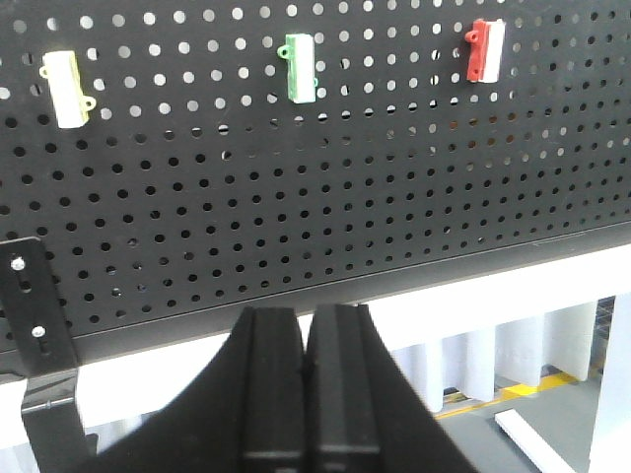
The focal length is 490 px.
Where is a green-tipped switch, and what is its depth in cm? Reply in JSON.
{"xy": [297, 51], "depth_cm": 27.6}
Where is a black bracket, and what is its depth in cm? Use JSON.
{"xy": [30, 298], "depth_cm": 29.5}
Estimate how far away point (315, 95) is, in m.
0.30
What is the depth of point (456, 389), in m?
1.44
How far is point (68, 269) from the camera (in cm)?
29.9
